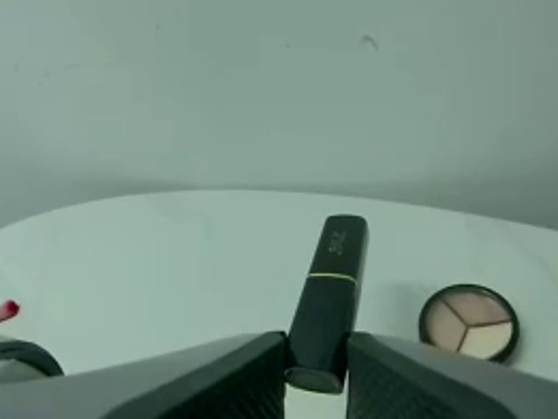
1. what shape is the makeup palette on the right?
it's round and flat, like a disc.
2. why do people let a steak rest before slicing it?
resting helps the meat hold onto its juices so less runs out when you cut it.
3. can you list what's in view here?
there's a black tube with a gold band held in a gripper, a round three-section makeup palette, a white table, a pale wall, and a red-tipped thing and a dark-rimmed object at the left edge.
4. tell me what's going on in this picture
a gripper is holding a slim dark cosmetic tube above a white table with a curved edge. a makeup palette sits off to the right, and a couple of things are partly cut off on the left. behind the table is a plain pale wall with a few small marks.
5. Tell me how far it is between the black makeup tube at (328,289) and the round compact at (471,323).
3.3 inches.
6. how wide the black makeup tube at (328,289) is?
0.8 inches.
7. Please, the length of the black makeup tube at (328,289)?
2.7 inches.
